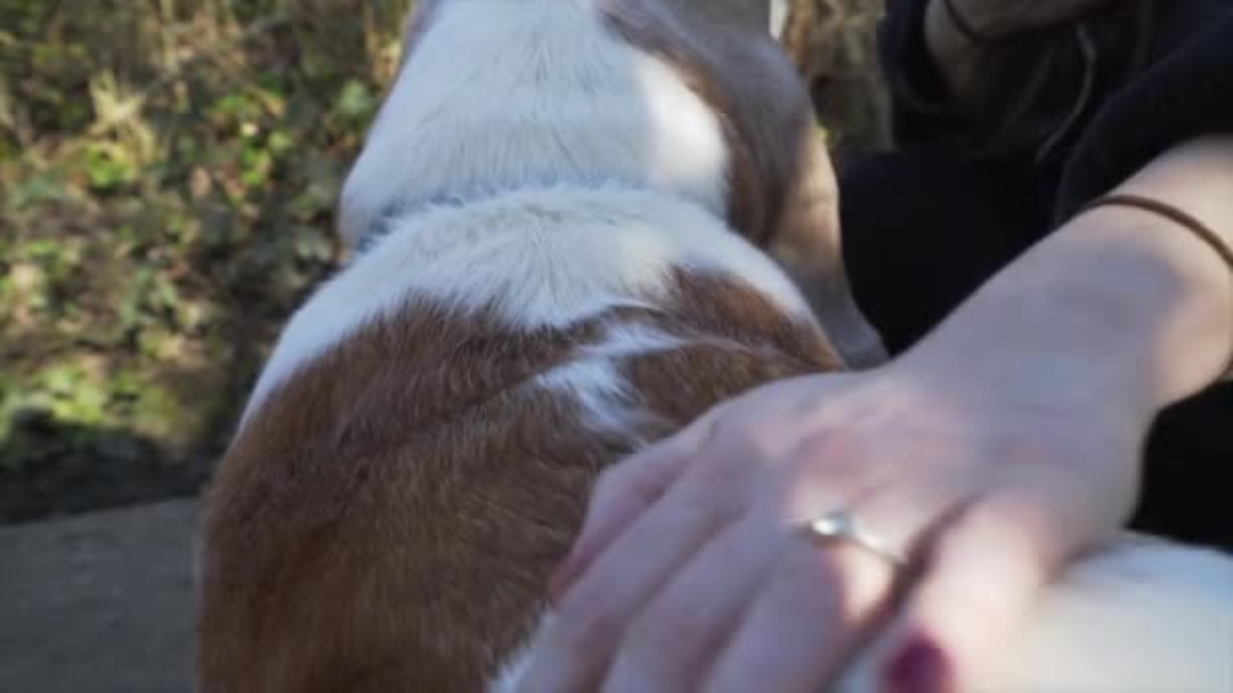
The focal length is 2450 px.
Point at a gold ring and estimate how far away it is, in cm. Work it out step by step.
Location: (854, 537)
Edges: (814, 519), (907, 560)
Size in the image = √((907 - 814)² + (560 - 519)²) = 102 px
Real size ≈ 1.8 cm
Distance = focal length · real size / size in the image = 2450 · 1.8 / 102 = 43.2 cm
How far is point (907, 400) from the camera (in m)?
0.457
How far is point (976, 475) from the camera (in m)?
0.441
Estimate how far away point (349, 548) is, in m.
0.586
